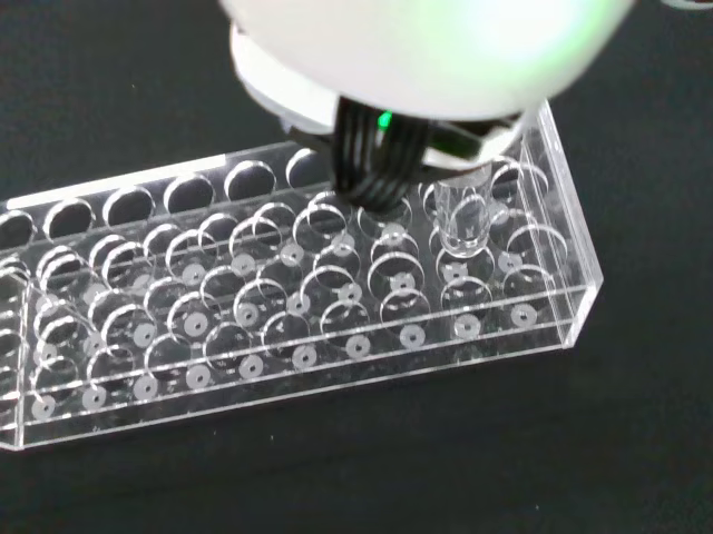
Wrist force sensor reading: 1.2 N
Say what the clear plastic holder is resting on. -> It is resting on a dark, nearly black surface.
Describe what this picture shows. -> A white robot gripper with black ribbed fingers and a green light hovers over a clear plastic rack with rows of round holes on a dark surface.
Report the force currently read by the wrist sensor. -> The wrist force sensor reads 1.2 N.
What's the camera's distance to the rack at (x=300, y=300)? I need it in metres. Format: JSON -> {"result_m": 0.302}
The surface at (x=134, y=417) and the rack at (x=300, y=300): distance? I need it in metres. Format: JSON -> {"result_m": 0.089}
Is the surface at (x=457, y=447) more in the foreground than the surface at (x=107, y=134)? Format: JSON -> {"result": true}
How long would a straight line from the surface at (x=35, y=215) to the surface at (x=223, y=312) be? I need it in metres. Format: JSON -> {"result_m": 0.086}
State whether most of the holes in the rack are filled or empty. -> Mostly empty.
